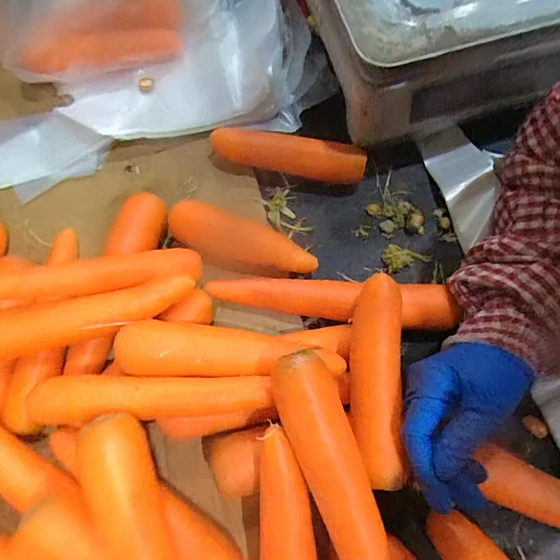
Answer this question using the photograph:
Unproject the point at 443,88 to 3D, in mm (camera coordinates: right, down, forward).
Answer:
(140, -163, 343)

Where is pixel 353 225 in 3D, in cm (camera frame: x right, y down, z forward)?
(6.9, -5.1, 37.6)

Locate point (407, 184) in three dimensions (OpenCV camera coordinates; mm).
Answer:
(120, -91, 381)

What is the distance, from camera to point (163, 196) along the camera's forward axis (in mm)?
385

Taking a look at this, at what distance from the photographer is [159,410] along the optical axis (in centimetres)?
27.1

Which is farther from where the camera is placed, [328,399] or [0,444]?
[0,444]

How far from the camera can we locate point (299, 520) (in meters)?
0.246

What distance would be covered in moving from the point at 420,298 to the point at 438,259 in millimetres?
60

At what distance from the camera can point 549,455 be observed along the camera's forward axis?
0.303 meters

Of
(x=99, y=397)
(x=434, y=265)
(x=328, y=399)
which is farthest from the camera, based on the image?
(x=434, y=265)

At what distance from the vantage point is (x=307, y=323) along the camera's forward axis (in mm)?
349

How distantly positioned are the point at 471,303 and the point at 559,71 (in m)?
0.224

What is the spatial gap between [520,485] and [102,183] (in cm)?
42.7

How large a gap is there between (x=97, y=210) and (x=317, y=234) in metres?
0.208

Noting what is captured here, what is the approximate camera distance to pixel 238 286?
13.40 inches

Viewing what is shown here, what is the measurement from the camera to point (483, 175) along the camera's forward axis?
1.177 feet

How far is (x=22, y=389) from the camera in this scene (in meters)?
0.312

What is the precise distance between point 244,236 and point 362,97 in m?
0.150

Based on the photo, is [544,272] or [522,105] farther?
[522,105]

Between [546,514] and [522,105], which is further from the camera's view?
[522,105]

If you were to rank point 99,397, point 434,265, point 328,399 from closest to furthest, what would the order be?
point 328,399
point 99,397
point 434,265

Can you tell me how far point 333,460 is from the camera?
23.8 cm

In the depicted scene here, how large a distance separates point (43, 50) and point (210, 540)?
42.9cm
